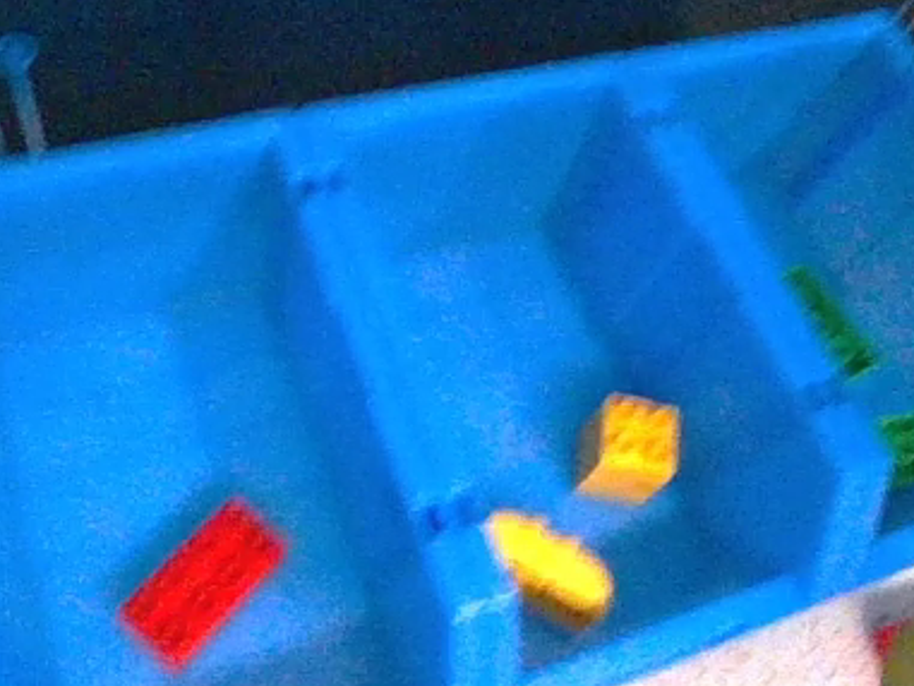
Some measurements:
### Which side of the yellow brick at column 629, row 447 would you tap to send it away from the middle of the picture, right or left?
left

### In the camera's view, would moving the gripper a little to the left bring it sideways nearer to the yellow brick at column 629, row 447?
no

